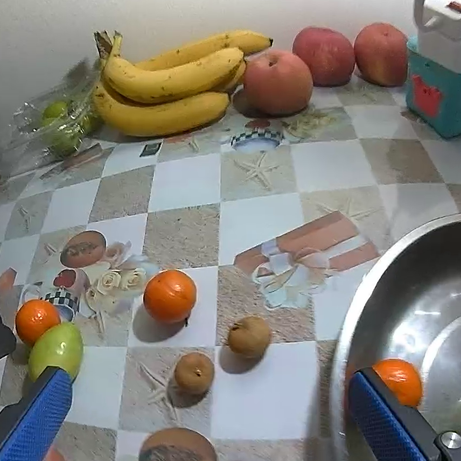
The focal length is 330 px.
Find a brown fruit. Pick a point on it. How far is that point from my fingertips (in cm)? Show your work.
Where the fingertips would meet: pixel (209, 366), depth ≈ 12.9 cm
Brown fruit: pixel (249, 339), depth ≈ 19.0 cm
Ahead = object depth - fingertip depth = 19.0 - 12.9 = 6.1 cm
Right of the fingertips ≈ 2.4 cm
Down from the fingertips ≈ 0.0 cm
Straight-line distance = √(ahead² + right² + down²) = √(6.1² + 2.4² + 0.0²) = 6.6 cm
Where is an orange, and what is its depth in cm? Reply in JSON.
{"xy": [401, 377], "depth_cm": 14.4}
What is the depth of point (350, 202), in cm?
23.8
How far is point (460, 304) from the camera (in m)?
0.18
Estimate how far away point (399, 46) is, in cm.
25.4
